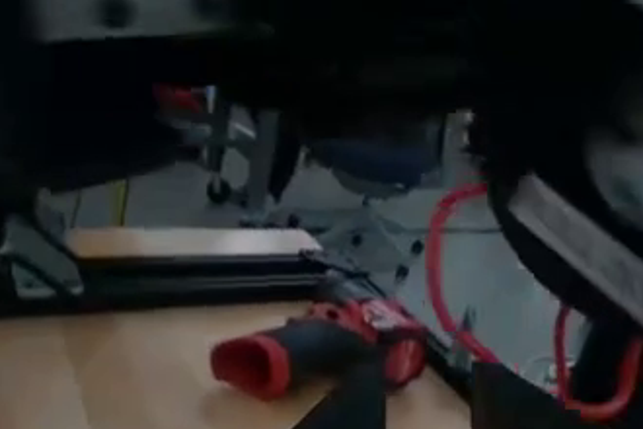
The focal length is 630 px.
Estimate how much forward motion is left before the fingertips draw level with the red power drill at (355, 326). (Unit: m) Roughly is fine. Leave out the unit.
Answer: 0.38
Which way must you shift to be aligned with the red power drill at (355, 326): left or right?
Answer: left
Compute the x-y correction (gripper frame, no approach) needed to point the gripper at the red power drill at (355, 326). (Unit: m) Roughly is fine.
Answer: left: 0.02, then down: 0.17
